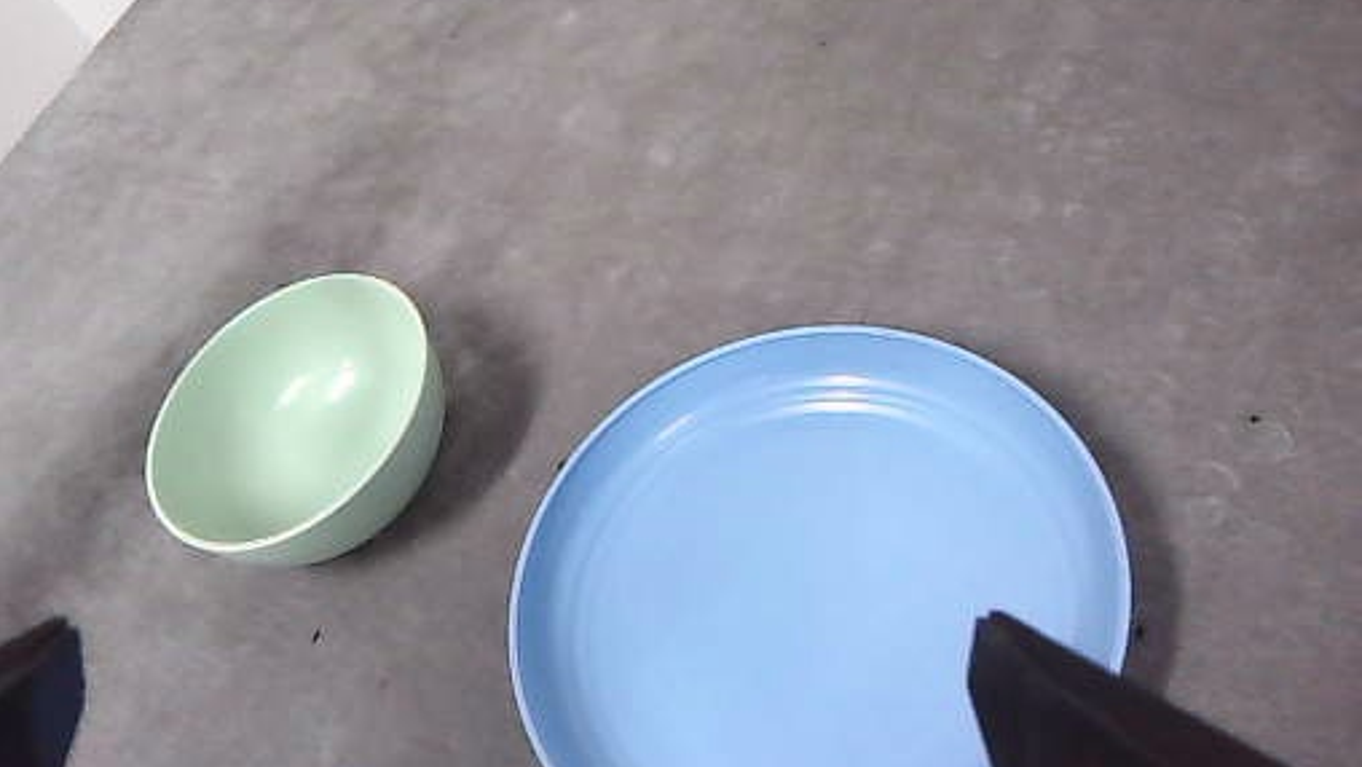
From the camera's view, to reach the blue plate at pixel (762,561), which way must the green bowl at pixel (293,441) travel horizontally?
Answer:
right
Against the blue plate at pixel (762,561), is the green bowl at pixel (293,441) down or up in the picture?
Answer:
up
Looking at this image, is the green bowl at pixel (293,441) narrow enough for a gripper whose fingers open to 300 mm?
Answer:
yes
